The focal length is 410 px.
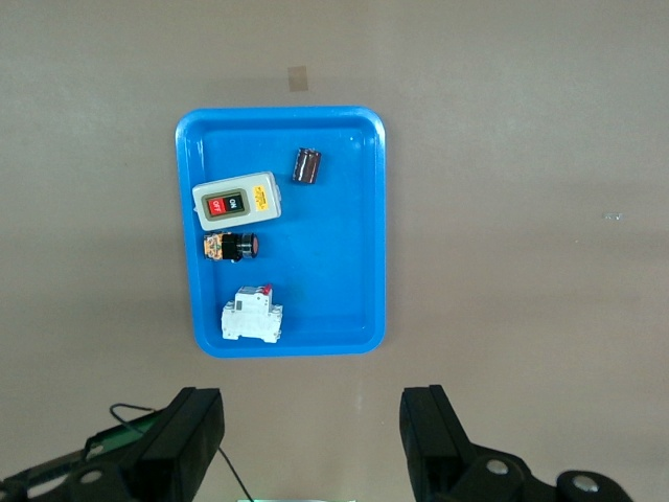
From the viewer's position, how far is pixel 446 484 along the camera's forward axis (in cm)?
11.6

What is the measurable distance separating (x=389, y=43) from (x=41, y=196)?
501 mm

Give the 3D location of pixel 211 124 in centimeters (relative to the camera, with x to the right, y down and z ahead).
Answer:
(-16.1, -16.6, 51.4)

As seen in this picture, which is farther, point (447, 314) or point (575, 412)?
point (575, 412)

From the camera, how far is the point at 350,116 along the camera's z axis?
0.507 metres

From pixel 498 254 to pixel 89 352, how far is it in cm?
61.0

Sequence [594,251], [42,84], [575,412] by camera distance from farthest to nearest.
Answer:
[575,412] > [594,251] > [42,84]

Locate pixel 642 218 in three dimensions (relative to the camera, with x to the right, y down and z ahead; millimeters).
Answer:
(435, -54, 573)

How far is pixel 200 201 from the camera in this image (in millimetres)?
494

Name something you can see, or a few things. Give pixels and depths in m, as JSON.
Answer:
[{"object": "switch box", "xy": [236, 201], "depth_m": 0.496}, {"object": "blue tray", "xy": [366, 209], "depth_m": 0.551}]

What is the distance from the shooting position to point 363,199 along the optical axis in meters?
0.553

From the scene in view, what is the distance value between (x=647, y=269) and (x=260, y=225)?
565 millimetres

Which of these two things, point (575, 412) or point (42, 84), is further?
point (575, 412)

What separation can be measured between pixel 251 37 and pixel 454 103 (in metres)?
0.273

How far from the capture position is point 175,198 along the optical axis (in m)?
0.545

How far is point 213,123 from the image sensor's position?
20.17 inches

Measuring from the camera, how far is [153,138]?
52.8cm

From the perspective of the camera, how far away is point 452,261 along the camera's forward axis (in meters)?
0.578
